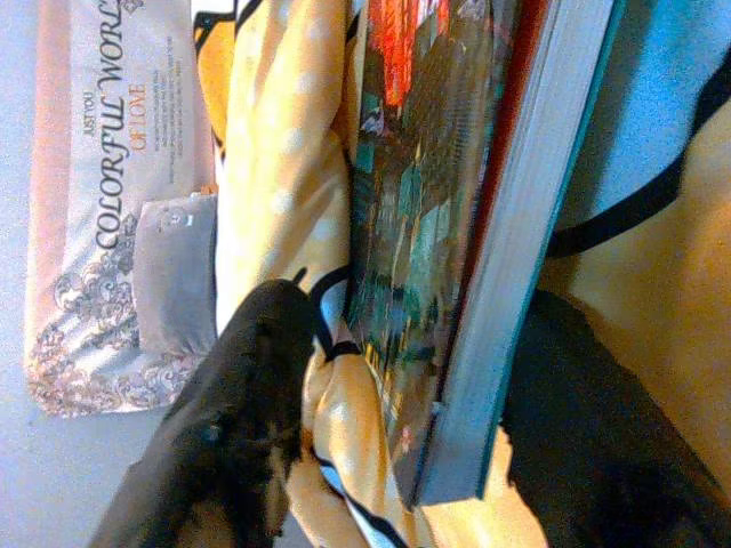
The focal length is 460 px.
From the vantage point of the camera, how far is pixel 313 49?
0.195 m

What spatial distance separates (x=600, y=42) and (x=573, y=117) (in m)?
0.011

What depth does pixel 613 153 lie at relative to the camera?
86mm

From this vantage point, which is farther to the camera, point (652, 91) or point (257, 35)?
point (257, 35)

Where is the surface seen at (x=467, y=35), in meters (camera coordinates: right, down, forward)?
(0.018, -0.041, 0.081)

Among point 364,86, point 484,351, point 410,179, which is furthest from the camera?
point 364,86

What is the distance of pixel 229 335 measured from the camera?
79mm

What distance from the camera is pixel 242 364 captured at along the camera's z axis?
70 millimetres

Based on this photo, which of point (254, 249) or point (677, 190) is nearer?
point (677, 190)

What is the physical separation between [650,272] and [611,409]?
0.035 meters

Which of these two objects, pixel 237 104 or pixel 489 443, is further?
pixel 237 104

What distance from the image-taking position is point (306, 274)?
7.98 inches

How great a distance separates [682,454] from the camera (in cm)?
6.1

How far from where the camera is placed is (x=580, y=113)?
69mm

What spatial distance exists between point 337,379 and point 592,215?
5.08 inches

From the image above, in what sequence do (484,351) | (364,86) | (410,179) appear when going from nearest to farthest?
(484,351) → (410,179) → (364,86)

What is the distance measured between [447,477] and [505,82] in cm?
7.1

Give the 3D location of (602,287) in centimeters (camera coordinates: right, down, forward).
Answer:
(4.7, 0.3, 9.2)

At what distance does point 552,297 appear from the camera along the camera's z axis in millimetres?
84

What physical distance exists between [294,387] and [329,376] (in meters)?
0.121

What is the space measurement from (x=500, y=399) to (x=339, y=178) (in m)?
0.142

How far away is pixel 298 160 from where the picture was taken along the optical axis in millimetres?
194

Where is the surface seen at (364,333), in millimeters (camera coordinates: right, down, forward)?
(-1, 23, 173)
